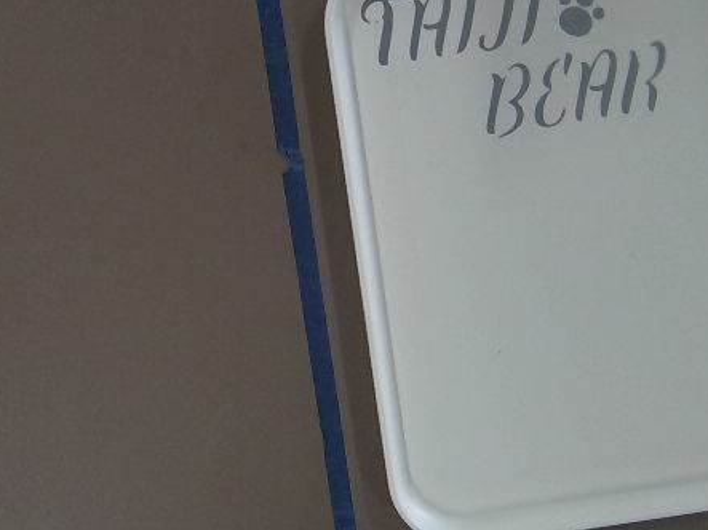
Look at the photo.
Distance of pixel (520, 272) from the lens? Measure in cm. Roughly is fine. Along the camera's viewing axis, pixel (520, 272) is 34 cm out.
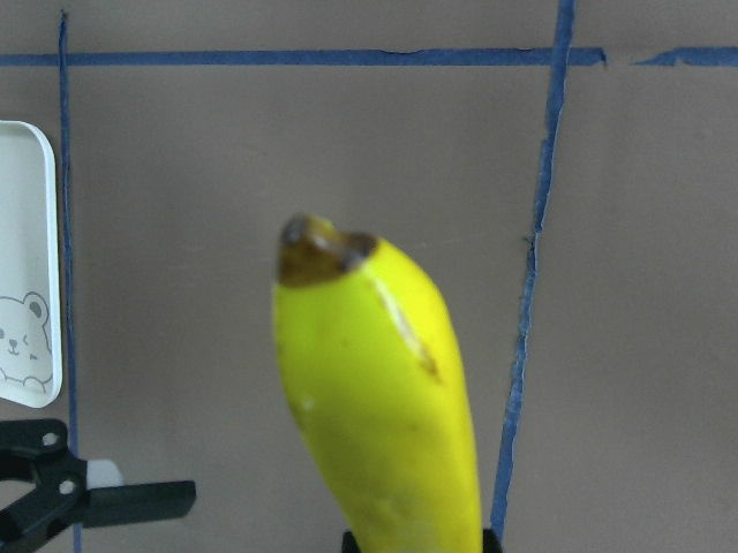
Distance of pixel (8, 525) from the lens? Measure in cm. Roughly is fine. Along the camera's viewing axis, pixel (8, 525) is 21 cm out.
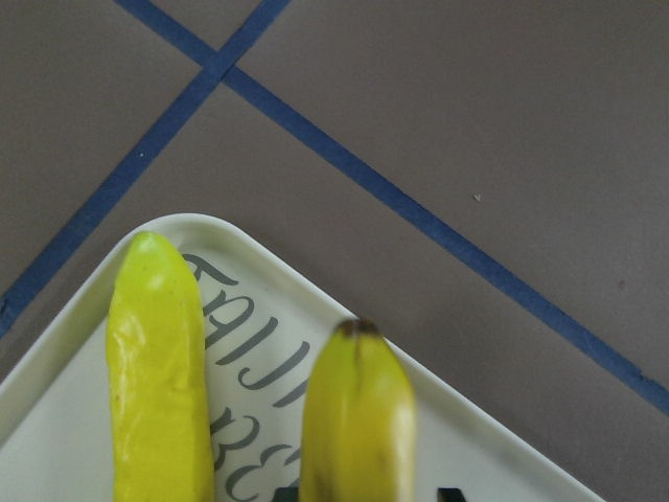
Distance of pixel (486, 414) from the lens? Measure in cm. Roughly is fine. Along the camera's viewing axis, pixel (486, 414) is 20 cm out.
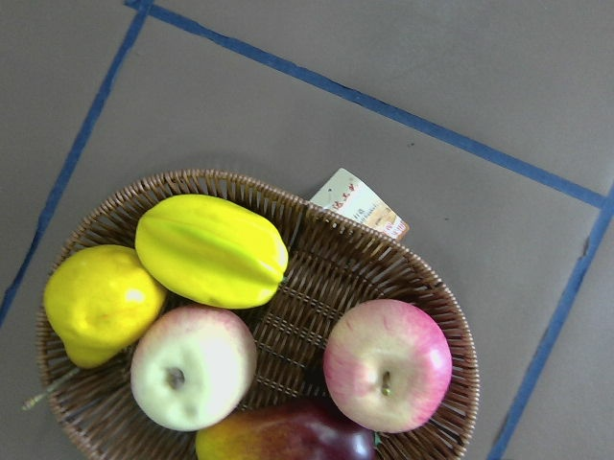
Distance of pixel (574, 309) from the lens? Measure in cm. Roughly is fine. Along the camera's viewing axis, pixel (574, 309) is 34 cm out.
